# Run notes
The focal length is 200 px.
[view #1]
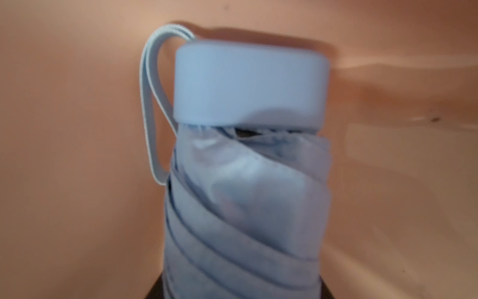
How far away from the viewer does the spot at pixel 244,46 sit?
Roughly 63 mm from the viewpoint.
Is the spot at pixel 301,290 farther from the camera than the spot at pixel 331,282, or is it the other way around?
The spot at pixel 331,282 sits farther back.
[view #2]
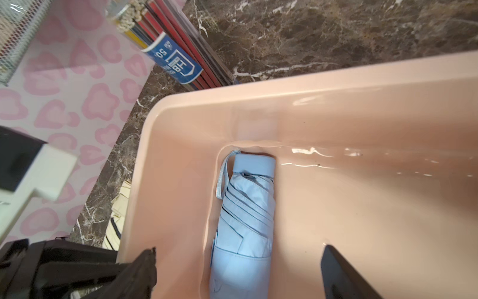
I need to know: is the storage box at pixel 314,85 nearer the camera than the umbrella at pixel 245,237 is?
Yep.
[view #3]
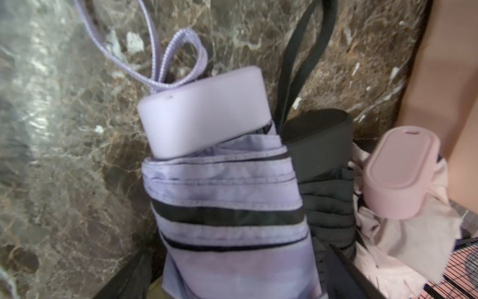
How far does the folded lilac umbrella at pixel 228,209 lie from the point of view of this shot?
Roughly 79 mm from the viewpoint.
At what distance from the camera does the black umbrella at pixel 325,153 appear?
106 mm or so.
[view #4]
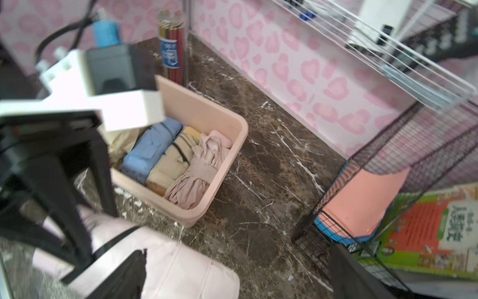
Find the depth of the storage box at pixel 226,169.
About 326 mm from the camera.
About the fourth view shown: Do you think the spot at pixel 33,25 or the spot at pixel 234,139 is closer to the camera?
The spot at pixel 234,139 is nearer.
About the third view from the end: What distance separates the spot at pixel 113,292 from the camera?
The depth is 67 mm.
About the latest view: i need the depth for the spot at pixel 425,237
364 mm.
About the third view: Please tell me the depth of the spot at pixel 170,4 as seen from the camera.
Close to 80 mm.
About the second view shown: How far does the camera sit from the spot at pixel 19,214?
I'd estimate 108 mm.
